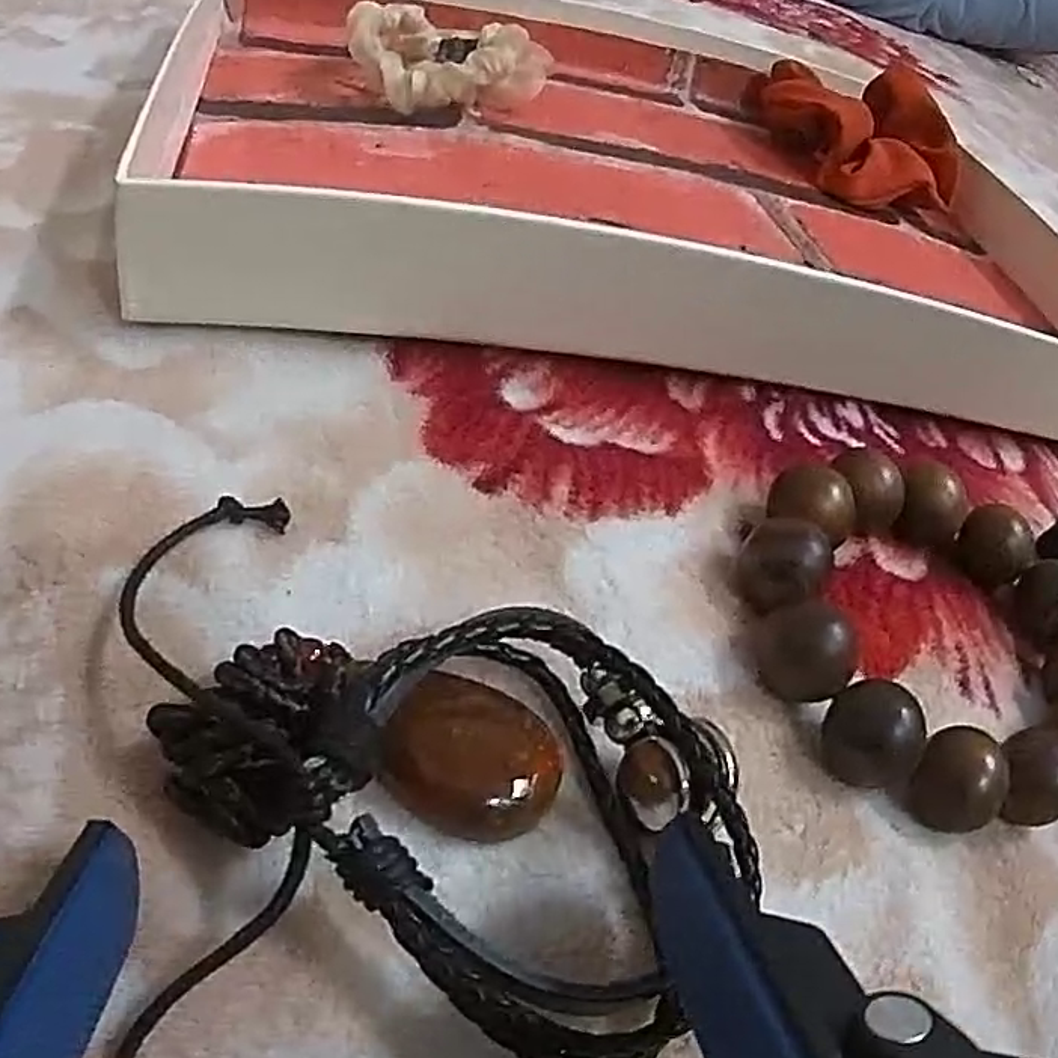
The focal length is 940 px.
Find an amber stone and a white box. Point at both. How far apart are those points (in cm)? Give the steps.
Amber stone: pixel (469, 773), depth ~ 13.6 cm
White box: pixel (544, 276), depth ~ 19.1 cm
Gap in the image plane ~ 9.8 cm
Depth gap = 19.1 - 13.6 = 5.5 cm
Straight-line distance = sqrt(gap in the image plane**2 + depth gap**2) = sqrt(9.8**2 + 5.5**2) = 11.2 cm
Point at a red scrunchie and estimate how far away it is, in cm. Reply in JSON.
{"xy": [861, 125], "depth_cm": 30.9}
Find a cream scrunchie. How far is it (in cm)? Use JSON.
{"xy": [446, 50], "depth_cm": 28.6}
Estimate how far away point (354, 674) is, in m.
0.136
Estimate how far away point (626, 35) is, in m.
0.353
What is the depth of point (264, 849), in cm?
12.9
